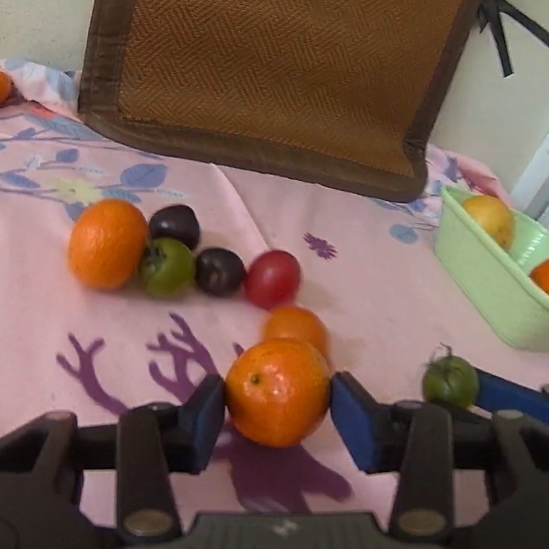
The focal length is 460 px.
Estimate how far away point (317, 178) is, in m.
0.427
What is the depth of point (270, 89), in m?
0.427
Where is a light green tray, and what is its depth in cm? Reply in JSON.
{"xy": [526, 319], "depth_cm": 29.5}
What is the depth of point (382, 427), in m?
0.107
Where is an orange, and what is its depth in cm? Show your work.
Pixel: (278, 380)
Opposite edges: (277, 339), (277, 447)
Size in the image = 447 − 339 = 108 px
Actual size ≈ 3.4 cm
Distance from the camera = focal length × actual size / size in the image = 460 × 3.4 / 108 = 14.5 cm
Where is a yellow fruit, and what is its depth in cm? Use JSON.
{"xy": [491, 215], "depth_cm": 35.5}
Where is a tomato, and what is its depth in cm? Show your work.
Pixel: (271, 282)
Opposite edges: (263, 308), (282, 251)
Size in the image = √((282 − 263)² + (308 − 251)²) = 60 px
Actual size ≈ 3.0 cm
Distance from the camera = focal length × actual size / size in the image = 460 × 3.0 / 60 = 23.0 cm
